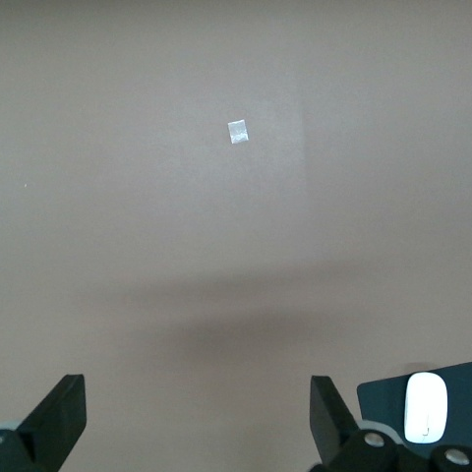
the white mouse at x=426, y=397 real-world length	10.7 cm
